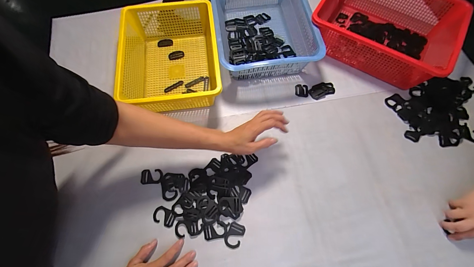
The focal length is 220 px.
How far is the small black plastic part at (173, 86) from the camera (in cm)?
61.4
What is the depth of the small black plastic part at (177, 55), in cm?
64.8
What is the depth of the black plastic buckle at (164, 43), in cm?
66.6
